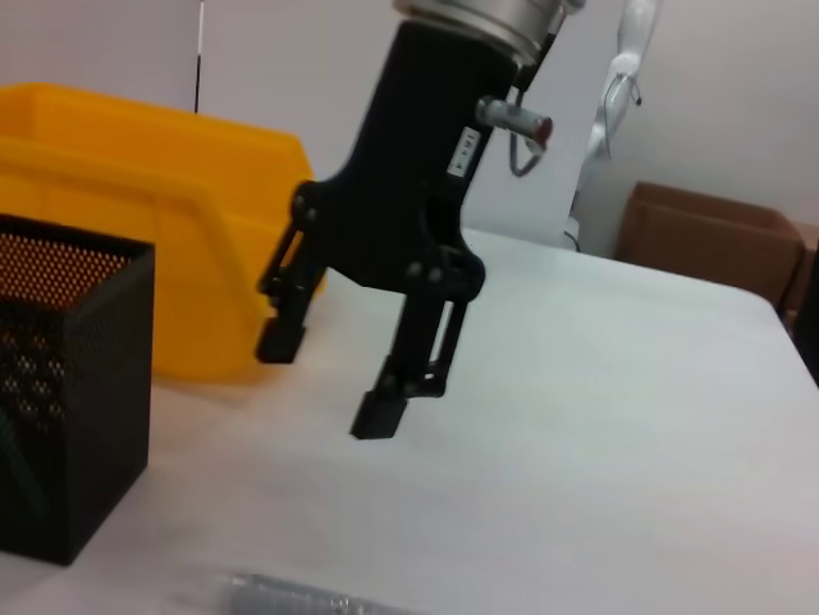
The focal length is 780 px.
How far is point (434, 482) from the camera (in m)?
0.384
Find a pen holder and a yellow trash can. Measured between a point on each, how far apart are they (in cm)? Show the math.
Pen holder: pixel (72, 413), depth ≈ 27.4 cm
Yellow trash can: pixel (192, 185), depth ≈ 37.1 cm
Difference across the image ≈ 9.7 cm
Depth difference = 37.1 - 27.4 = 9.7 cm
Total distance = √(difference across the image² + depth difference²) = √(9.7² + 9.7²) = 13.7 cm
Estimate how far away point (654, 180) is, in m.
2.825
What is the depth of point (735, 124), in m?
2.719
